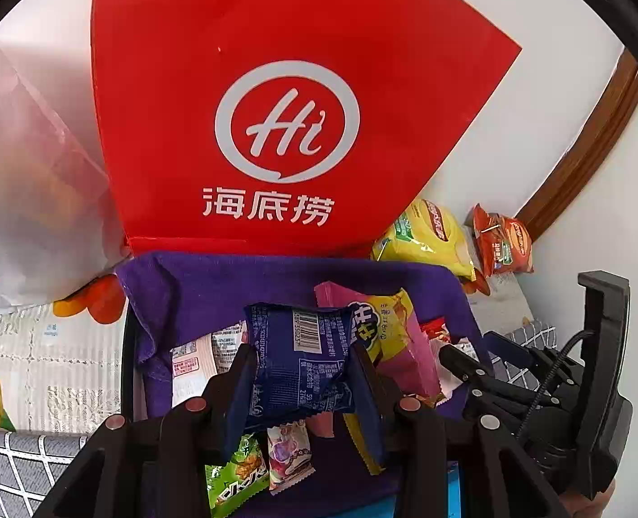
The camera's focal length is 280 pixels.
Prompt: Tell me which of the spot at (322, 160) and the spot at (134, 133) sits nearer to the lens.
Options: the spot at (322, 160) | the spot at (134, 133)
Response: the spot at (134, 133)

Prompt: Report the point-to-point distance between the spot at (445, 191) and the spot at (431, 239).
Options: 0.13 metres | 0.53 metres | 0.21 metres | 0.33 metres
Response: 0.13 metres

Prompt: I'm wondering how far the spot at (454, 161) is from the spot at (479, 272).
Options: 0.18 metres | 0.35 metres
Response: 0.18 metres

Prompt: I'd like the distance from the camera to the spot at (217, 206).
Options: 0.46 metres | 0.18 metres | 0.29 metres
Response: 0.18 metres

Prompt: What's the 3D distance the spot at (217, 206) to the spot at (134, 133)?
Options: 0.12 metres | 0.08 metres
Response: 0.08 metres

